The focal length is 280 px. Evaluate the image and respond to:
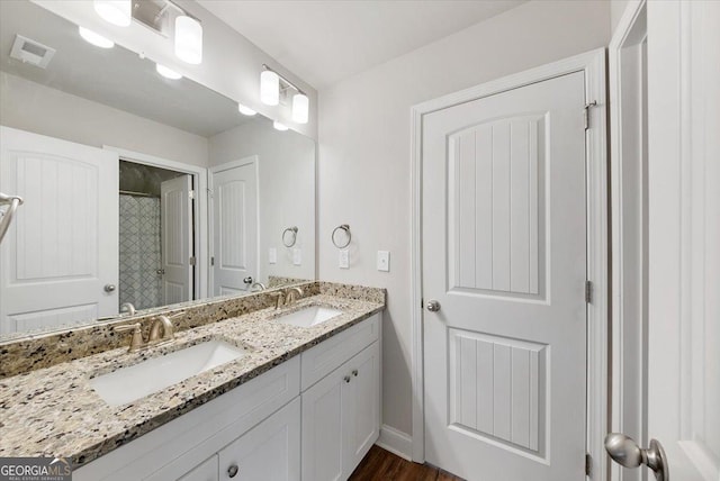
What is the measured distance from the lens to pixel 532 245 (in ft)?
4.24

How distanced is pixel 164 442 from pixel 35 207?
2.84 feet

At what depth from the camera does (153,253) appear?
1188mm

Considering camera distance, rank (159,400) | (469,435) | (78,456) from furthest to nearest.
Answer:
(469,435)
(159,400)
(78,456)

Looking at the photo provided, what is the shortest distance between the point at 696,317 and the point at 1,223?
1.52 metres

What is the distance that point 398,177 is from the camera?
1663mm

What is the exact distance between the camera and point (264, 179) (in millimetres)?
1705

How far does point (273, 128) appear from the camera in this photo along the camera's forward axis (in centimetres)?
173

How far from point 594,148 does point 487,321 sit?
34.9 inches

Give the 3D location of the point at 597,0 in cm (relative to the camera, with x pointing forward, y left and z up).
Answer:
(116, -99, 100)

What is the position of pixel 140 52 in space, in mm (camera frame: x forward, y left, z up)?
(1130, 888, 761)

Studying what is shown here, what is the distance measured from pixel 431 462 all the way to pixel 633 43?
211 cm

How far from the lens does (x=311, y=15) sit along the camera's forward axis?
55.2 inches

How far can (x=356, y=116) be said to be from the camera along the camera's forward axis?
1.84 metres

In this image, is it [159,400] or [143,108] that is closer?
[159,400]

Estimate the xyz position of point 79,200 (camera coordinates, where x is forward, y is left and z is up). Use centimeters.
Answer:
(99, 99, 14)

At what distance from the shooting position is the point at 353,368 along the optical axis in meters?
1.43

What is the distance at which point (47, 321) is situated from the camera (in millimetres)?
937

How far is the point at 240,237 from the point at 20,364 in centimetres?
90

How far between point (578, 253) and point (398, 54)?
1437 mm

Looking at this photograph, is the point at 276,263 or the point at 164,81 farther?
the point at 276,263

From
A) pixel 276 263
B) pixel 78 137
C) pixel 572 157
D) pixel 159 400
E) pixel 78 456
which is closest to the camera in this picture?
pixel 78 456
